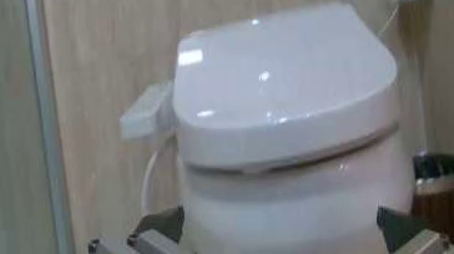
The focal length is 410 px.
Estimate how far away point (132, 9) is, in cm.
116.0
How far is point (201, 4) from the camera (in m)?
1.180
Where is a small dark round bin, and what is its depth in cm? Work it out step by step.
Location: (443, 189)
Endpoints: (439, 153), (446, 234)
Apparent size = √((446 - 439)² + (234 - 153)²) = 81 px
Physical size ≈ 19.3 cm
Distance from the camera = focal length × physical size / apparent size = 410 × 19.3 / 81 = 97.7 cm
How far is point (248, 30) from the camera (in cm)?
84.6
